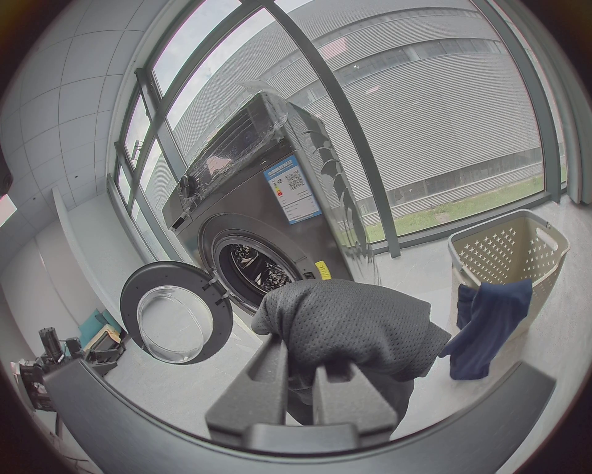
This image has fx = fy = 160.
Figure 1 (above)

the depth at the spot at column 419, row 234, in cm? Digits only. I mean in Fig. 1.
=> 87.5
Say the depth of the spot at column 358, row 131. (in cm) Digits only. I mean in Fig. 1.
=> 66.7
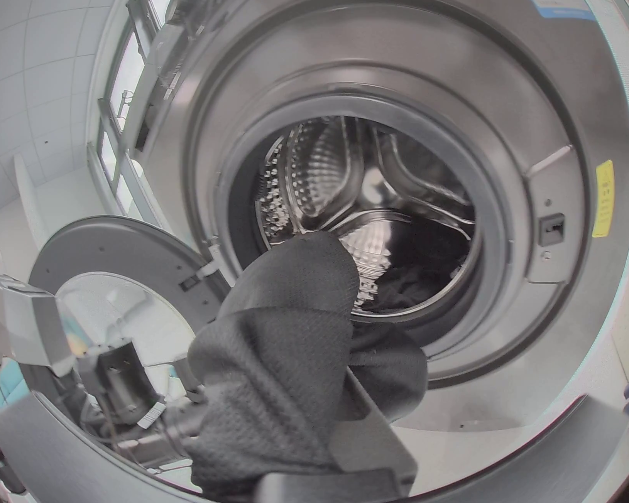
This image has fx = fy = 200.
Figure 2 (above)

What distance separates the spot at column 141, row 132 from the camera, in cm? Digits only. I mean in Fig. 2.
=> 21.2
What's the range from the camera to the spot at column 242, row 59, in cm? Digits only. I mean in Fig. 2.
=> 11.9
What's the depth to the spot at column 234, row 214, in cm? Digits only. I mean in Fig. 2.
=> 24.3
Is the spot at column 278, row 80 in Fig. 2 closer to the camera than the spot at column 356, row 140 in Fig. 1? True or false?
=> True.
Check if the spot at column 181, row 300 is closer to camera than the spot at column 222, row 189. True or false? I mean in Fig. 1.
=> False.
